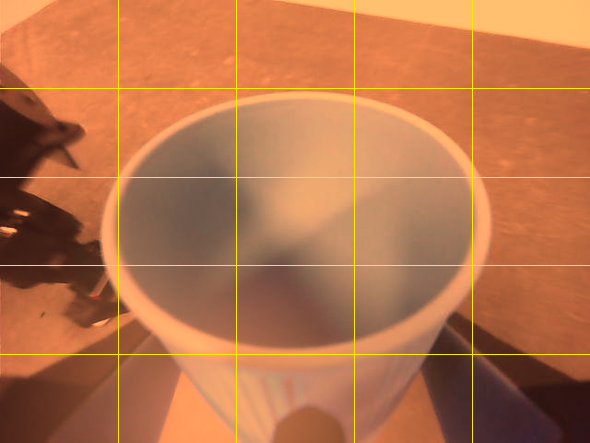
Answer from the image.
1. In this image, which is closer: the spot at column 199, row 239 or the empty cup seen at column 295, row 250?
The spot at column 199, row 239.
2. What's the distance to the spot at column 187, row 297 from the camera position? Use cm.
11.1 cm.
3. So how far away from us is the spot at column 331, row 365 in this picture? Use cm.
5.9 cm.
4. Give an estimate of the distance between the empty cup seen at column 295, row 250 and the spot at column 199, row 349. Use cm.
7.6 cm.
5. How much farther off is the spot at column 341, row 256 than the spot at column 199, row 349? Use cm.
7.2 cm.
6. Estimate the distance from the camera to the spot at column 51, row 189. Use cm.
47.8 cm.
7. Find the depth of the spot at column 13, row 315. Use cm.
38.2 cm.
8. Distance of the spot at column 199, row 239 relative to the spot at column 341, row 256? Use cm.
4.6 cm.
